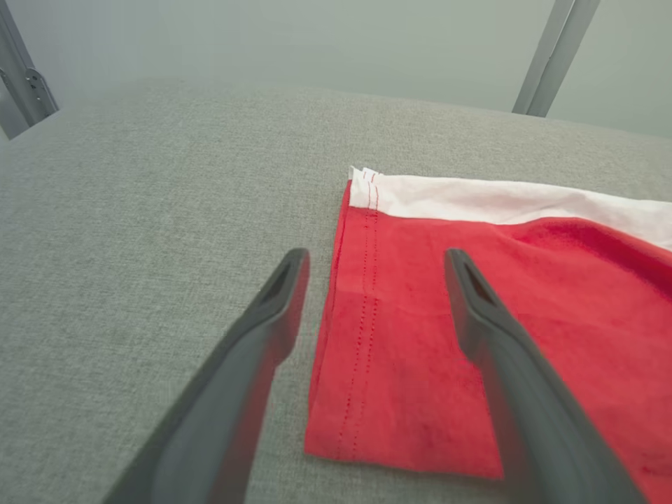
(1) What is the depth value of the point at (638, 227)?
Solution: 16.6cm
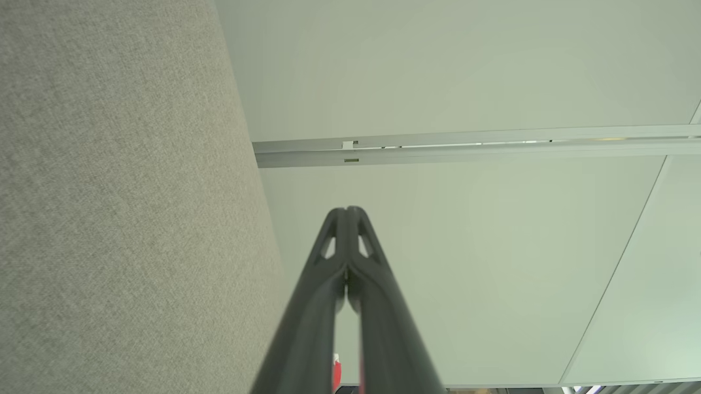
(2) What is the depth value of the point at (137, 89)?
Solution: 18.9cm
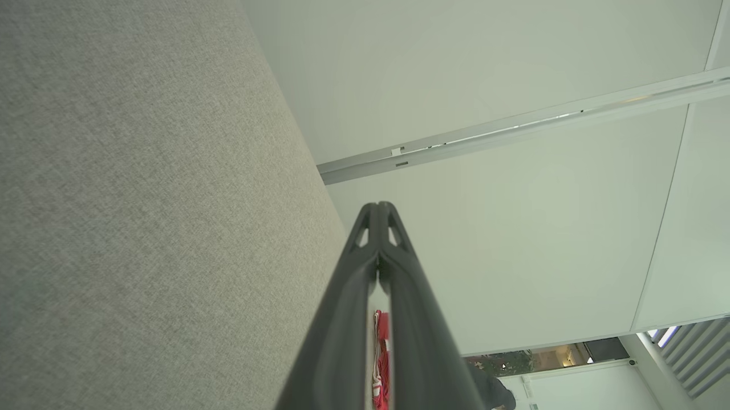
(3) What is the depth value of the point at (467, 157)?
Solution: 74.3cm
